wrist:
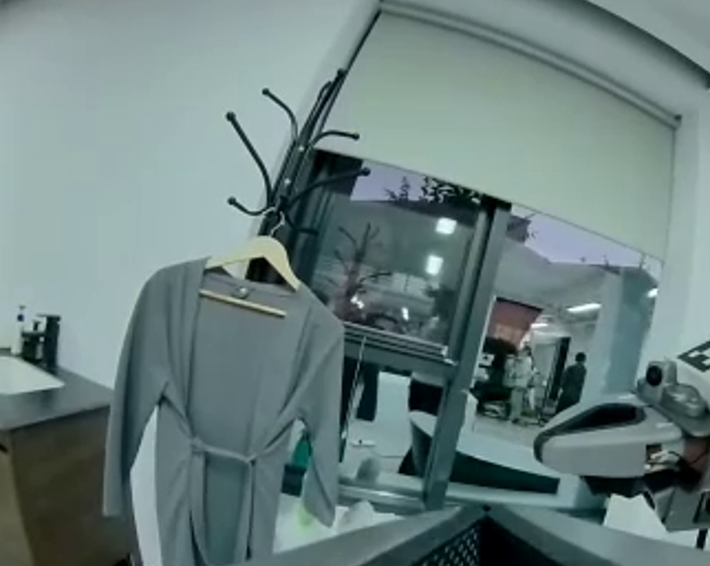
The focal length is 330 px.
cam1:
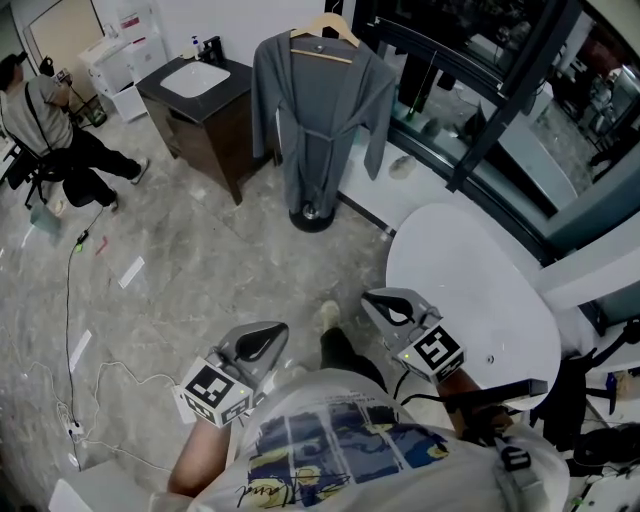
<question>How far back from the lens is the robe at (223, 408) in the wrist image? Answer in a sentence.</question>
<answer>The robe at (223, 408) in the wrist image sits 726 millimeters from the camera.</answer>
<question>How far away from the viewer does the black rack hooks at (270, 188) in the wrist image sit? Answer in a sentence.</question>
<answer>The depth of the black rack hooks at (270, 188) in the wrist image is 846 millimeters.</answer>
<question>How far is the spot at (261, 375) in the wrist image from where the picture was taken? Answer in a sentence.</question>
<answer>The distance between the lens and the spot at (261, 375) in the wrist image is 746 millimeters.</answer>
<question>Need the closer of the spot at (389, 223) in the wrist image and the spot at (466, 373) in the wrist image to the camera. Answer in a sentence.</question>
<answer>Comparing the spot at (389, 223) in the wrist image and the spot at (466, 373) in the wrist image, the smaller distance from the camera belongs to the spot at (466, 373) in the wrist image.</answer>
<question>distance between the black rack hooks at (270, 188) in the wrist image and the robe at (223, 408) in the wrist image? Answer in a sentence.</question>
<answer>Taking depth into account, the black rack hooks at (270, 188) in the wrist image and the robe at (223, 408) in the wrist image are 506 millimeters apart.</answer>
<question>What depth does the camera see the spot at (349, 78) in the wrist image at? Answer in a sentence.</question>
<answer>The range from the camera to the spot at (349, 78) in the wrist image is 1377 millimeters.</answer>
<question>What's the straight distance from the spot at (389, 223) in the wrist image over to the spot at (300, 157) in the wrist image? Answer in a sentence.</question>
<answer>The estimated distance from the spot at (300, 157) in the wrist image to the spot at (389, 223) in the wrist image is 555 millimeters.</answer>
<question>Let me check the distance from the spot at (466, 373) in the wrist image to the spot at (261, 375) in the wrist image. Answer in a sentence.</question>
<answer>The distance from the spot at (466, 373) in the wrist image to the spot at (261, 375) in the wrist image is 726 millimeters.</answer>
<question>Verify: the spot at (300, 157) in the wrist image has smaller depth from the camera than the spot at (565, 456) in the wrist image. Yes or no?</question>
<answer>no</answer>
